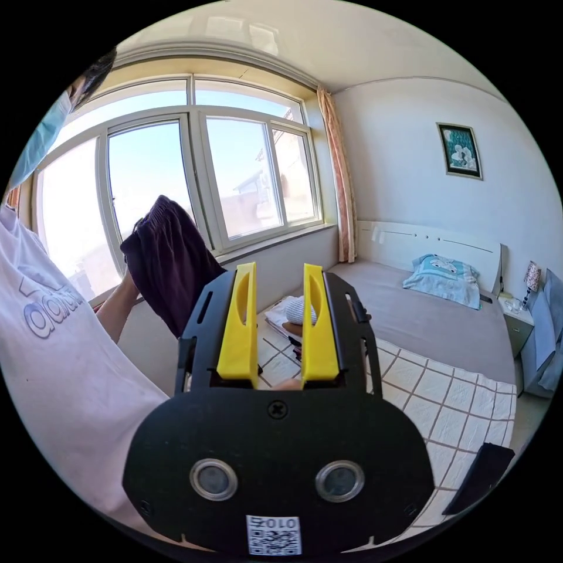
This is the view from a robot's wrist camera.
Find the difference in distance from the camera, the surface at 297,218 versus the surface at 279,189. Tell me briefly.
0.36 m.

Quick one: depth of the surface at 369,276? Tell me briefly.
About 1.81 m from the camera.

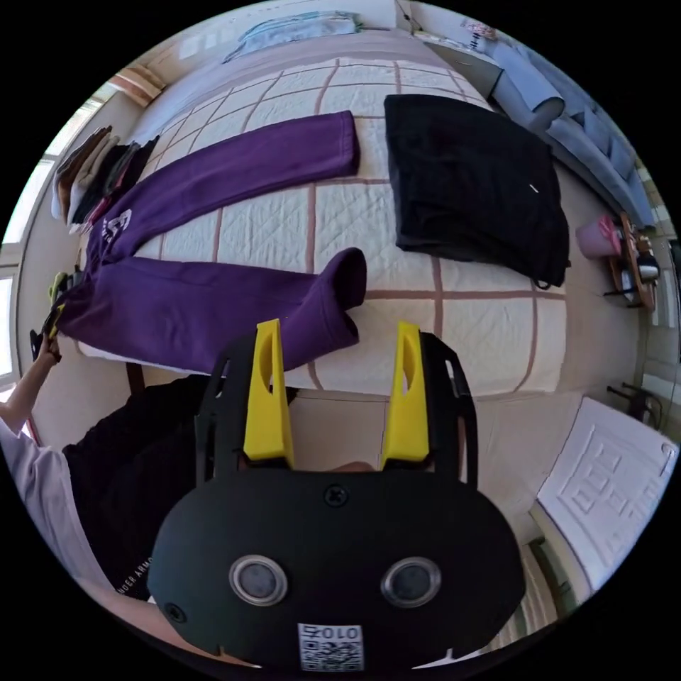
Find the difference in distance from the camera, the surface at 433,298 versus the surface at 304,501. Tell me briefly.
0.22 m.

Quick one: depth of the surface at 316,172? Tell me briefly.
About 0.25 m from the camera.

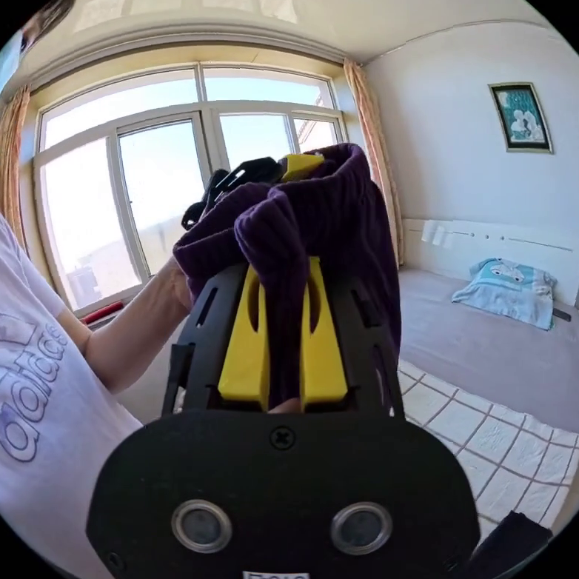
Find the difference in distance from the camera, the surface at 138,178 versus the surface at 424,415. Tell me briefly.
0.62 m.

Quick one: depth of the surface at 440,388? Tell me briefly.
About 0.82 m from the camera.

